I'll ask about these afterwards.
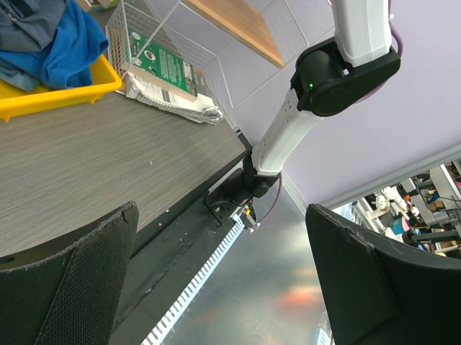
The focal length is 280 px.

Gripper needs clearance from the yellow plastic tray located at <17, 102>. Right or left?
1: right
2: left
1
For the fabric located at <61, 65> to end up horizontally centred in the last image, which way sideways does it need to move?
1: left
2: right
2
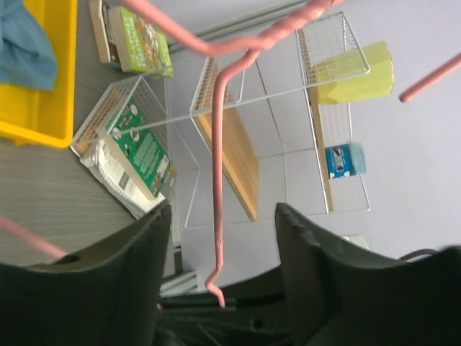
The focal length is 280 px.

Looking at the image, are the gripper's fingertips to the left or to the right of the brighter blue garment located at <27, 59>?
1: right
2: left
1
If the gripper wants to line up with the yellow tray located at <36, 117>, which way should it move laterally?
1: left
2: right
1
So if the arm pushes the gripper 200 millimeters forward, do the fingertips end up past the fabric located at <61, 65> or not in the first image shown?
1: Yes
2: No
2
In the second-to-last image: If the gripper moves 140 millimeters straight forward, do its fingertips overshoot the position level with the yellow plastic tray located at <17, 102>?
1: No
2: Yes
1
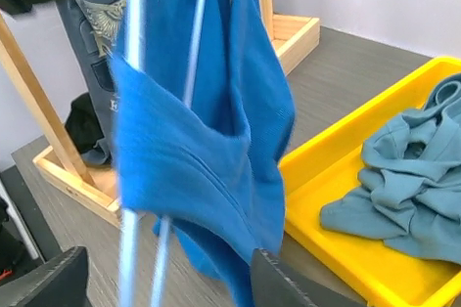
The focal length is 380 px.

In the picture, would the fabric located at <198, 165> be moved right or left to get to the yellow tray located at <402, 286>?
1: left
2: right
2
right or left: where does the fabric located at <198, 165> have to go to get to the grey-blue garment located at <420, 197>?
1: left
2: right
2
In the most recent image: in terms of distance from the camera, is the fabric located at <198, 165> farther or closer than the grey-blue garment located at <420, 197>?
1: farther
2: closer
2
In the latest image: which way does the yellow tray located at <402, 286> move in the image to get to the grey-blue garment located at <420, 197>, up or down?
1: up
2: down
1
